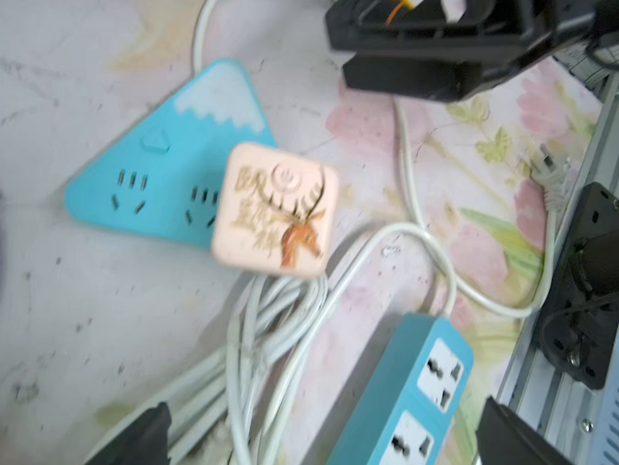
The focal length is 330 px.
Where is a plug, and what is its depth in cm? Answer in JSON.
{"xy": [276, 208], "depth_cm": 15.5}
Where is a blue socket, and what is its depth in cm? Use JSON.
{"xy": [163, 178], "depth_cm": 20.2}
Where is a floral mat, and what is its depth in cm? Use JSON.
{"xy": [365, 122], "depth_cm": 30.7}
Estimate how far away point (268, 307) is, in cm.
21.9
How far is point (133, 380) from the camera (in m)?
0.201
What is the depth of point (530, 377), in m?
0.277
